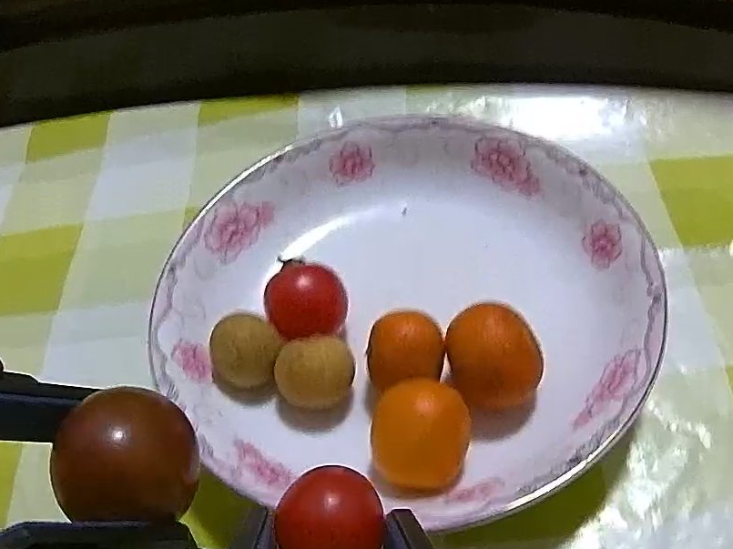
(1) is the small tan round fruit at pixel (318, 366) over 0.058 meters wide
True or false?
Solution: False.
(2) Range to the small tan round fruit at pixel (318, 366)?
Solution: 22.3 centimeters.
